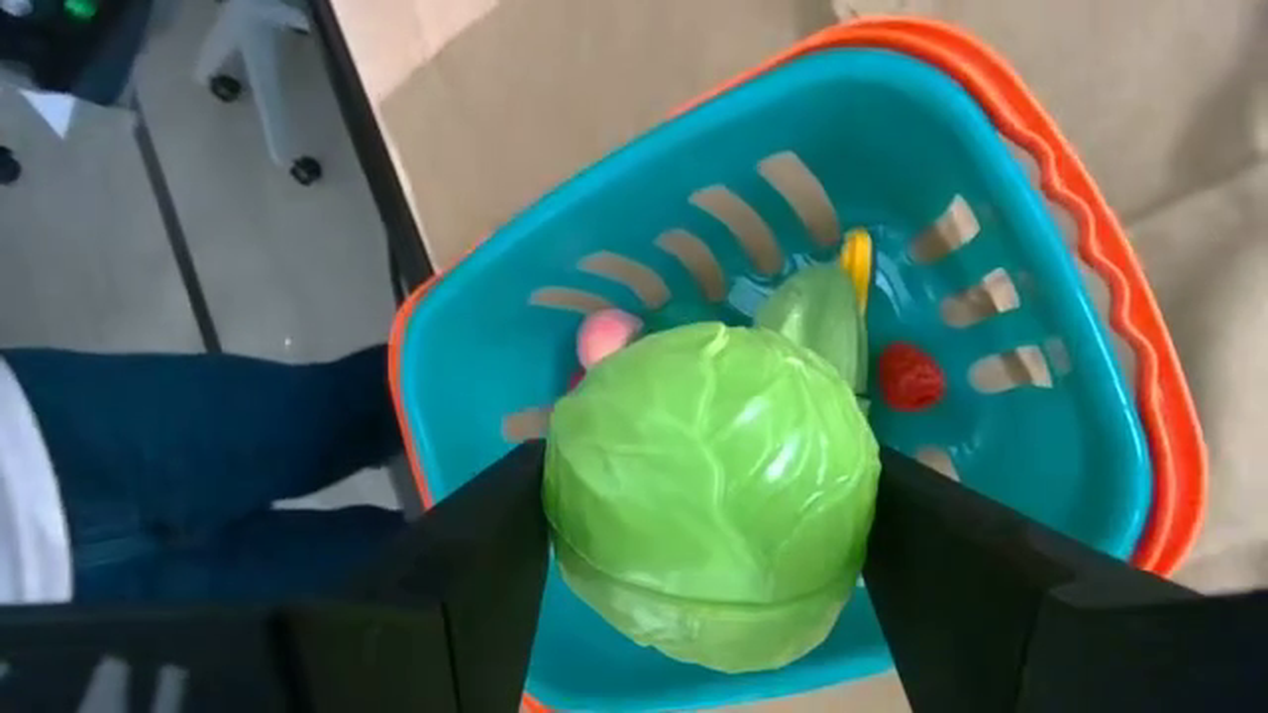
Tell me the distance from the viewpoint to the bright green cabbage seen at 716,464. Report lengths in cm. 8.1
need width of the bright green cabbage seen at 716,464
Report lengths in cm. 4.5
